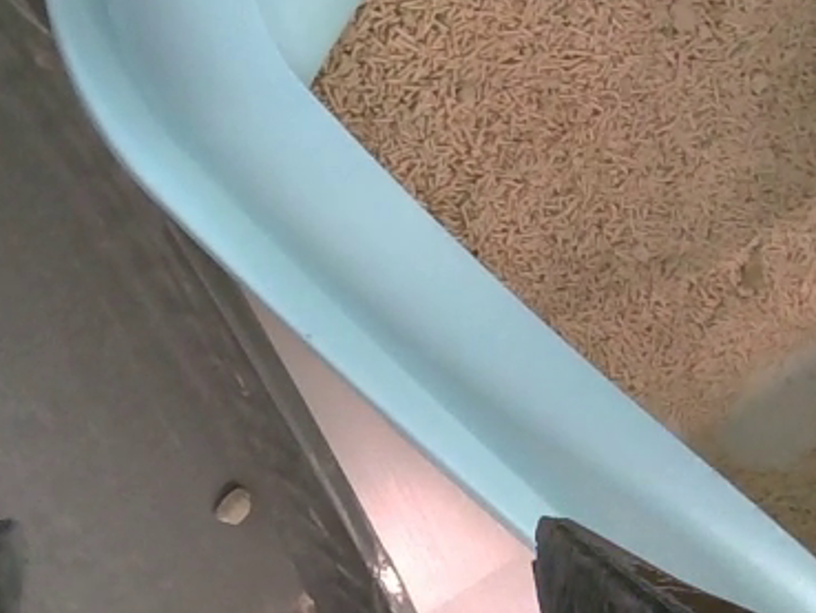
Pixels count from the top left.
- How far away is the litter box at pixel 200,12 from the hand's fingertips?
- 119 millimeters.
